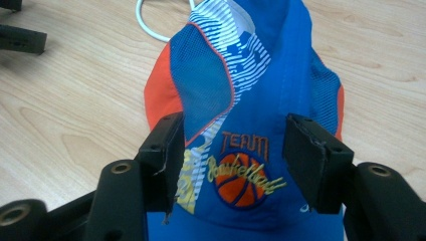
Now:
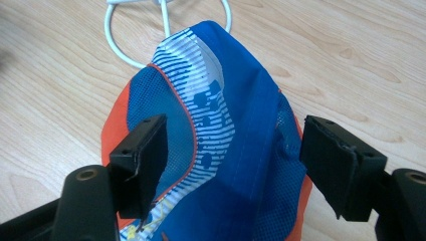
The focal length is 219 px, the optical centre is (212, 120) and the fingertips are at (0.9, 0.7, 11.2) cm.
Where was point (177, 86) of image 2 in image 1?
[211, 41]
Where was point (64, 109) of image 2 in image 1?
[106, 79]
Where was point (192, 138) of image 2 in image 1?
[228, 83]
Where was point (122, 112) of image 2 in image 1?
[165, 65]
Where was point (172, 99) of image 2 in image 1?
[208, 51]
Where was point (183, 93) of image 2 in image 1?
[217, 46]
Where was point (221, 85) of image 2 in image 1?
[252, 32]
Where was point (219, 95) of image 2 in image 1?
[251, 39]
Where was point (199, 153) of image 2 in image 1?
[237, 93]
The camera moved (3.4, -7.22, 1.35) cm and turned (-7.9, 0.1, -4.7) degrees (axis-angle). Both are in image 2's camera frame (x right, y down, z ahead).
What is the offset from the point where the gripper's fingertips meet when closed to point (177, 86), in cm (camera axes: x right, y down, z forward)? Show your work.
Same point in image 1: (211, 41)
Lens distortion: small
Without the rotation = (211, 41) rotated by (7.9, -0.1, 4.7) degrees = (219, 5)
Disparity in y = 5 - 86 = -81 px
Pixels from centre = 5 - 120 = -115 px
Depth = (focal length · move down - pixels from centre · move ahead) / disparity = (219 · (-7.22) - (-115) · 1.35) / (-81) = (-1581.18 - (-155.25)) / (-81) = -1425.93 / (-81) = 17.6 cm
Right of the camera = (x - centre x) · depth / focal length = (177 - 212) · 17.6 / 219 = -2.8 cm
Down from the camera = (y - centre y) · depth / focal length = (86 - 120) · 17.6 / 219 = -2.7 cm
Offset = (right, down, depth) - fingertips = (-2.8, -2.7, 17.6) - (0.9, 0.7, 11.2) = (-3.7, -3.4, 6.4) cm
Between the fingers? no
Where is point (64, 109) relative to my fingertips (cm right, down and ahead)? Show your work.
Same point in image 1: (106, 79)
Lens distortion: small
Without the rotation = (106, 79) rotated by (7.9, -0.1, 4.7) degrees = (106, 38)
Disparity in y = 38 - 109 = -71 px
Pixels from centre = 38 - 120 = -82 px
Depth = (focal length · move down - pixels from centre · move ahead) / disparity = (219 · (-7.22) - (-82) · 1.35) / (-71) = (-1581.18 - (-110.7)) / (-71) = -1470.48 / (-71) = 20.7 cm
Right of the camera = (x - centre x) · depth / focal length = (64 - 212) · 20.7 / 219 = -14.0 cm
Down from the camera = (y - centre y) · depth / focal length = (109 - 120) · 20.7 / 219 = -1.0 cm
Offset = (right, down, depth) - fingertips = (-14.0, -1.0, 20.7) - (0.9, 0.7, 11.2) = (-14.9, -1.7, 9.5) cm
Between the fingers? no
